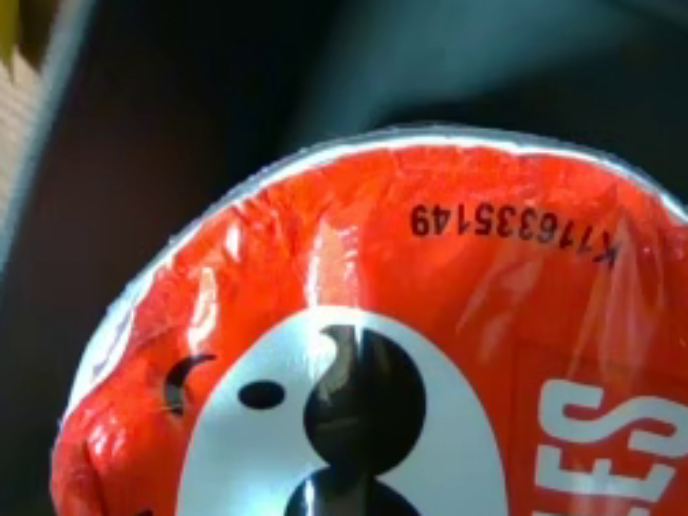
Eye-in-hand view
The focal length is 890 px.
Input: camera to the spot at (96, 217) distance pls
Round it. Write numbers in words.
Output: six inches
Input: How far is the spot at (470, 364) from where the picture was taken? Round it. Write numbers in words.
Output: three inches
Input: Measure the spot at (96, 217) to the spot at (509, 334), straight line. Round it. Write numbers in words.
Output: four inches
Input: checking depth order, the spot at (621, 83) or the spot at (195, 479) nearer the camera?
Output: the spot at (195, 479)
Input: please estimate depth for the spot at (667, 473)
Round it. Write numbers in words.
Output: three inches
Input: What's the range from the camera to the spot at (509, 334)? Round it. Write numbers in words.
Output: three inches
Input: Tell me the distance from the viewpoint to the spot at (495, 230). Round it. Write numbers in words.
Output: three inches
